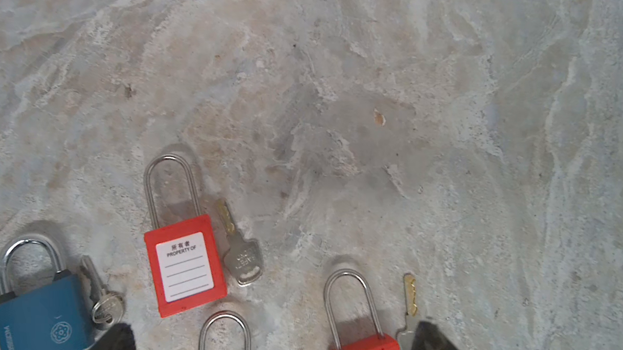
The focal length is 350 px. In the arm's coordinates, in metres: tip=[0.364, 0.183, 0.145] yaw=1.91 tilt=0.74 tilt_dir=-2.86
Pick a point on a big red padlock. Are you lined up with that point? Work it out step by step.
Big red padlock: at (189, 282)
Where the gripper would land, going straight down: (249, 289)
Gap right in the picture ≈ -0.034 m
Gap up in the picture ≈ 0.006 m
Picture right, in the arm's axes = (cos(yaw), sin(yaw)) = (cos(1.91), sin(1.91)) = (-0.333, 0.943)
Picture up, in the arm's axes = (-sin(yaw), cos(yaw)) = (-0.943, -0.333)
Move = gap right × picture right + gap up × picture up = -0.034 × (-0.333, 0.943) + 0.006 × (-0.943, -0.333) = (0.006, -0.034) m
Target = tip + move = (0.364, 0.183) + (0.006, -0.034) = (0.370, 0.149) m
Length of the move = √(0.006² + (-0.034)²) = 0.035 m
Lined up (within 0.02 m)? 0.035 ≥ 0.02, so no
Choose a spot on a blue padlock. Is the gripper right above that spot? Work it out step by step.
Blue padlock: at (43, 319)
Where the gripper would land, going straight down: (249, 289)
Gap right in the picture ≈ -0.113 m
Gap up in the picture ≈ -0.011 m
Picture right, in the arm's axes = (cos(yaw), sin(yaw)) = (cos(1.91), sin(1.91)) = (-0.333, 0.943)
Picture up, in the arm's axes = (-sin(yaw), cos(yaw)) = (-0.943, -0.333)
Move = gap right × picture right + gap up × picture up = -0.113 × (-0.333, 0.943) + (-0.011) × (-0.943, -0.333) = (0.048, -0.103) m
Target = tip + move = (0.364, 0.183) + (0.048, -0.103) = (0.412, 0.080) m
Length of the move = √(0.048² + (-0.103)²) = 0.114 m
Lined up (within 0.02 m)? 0.114 ≥ 0.02, so no
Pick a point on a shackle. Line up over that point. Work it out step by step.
Shackle: at (343, 271)
Where the gripper would land, going straight down: (249, 289)
Gap right in the picture ≈ 0.058 m
Gap up in the picture ≈ 0.009 m
Picture right, in the arm's axes = (cos(yaw), sin(yaw)) = (cos(1.91), sin(1.91)) = (-0.333, 0.943)
Picture up, in the arm's axes = (-sin(yaw), cos(yaw)) = (-0.943, -0.333)
Move = gap right × picture right + gap up × picture up = 0.058 × (-0.333, 0.943) + 0.009 × (-0.943, -0.333) = (-0.028, 0.052) m
Target = tip + move = (0.364, 0.183) + (-0.028, 0.052) = (0.336, 0.235) m
Length of the move = √((-0.028)² + 0.052²) = 0.059 m
Already lined up (within 0.02 m)? 0.059 ≥ 0.02, so no
